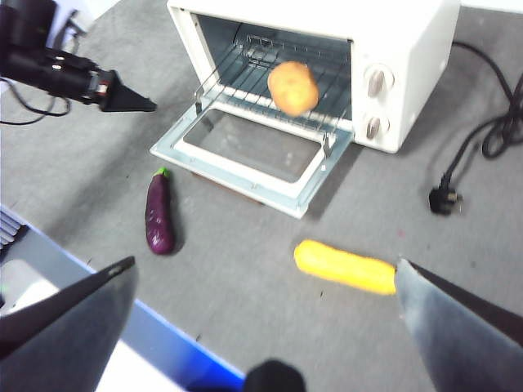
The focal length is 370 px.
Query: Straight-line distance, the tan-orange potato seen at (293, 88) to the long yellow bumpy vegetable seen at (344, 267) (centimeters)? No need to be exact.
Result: It's about 24 centimeters.
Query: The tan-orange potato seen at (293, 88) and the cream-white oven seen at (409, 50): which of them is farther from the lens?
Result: the tan-orange potato
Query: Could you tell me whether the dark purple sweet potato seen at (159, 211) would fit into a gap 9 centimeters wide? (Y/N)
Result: Y
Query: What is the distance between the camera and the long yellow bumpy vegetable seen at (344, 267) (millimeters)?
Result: Around 437 millimeters.
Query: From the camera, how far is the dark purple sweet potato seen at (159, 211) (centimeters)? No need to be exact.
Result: Approximately 54 centimeters.
